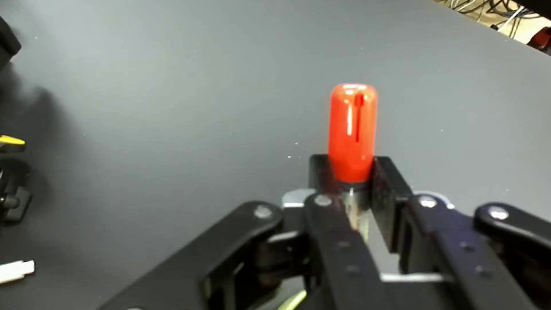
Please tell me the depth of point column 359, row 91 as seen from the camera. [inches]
around 5.9 in
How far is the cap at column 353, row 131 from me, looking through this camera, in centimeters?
around 15.5 cm
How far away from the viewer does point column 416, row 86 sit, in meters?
around 0.364 m
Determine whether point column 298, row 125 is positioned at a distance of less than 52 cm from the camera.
yes
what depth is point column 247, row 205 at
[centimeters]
around 12.4 cm
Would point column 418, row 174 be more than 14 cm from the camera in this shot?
yes
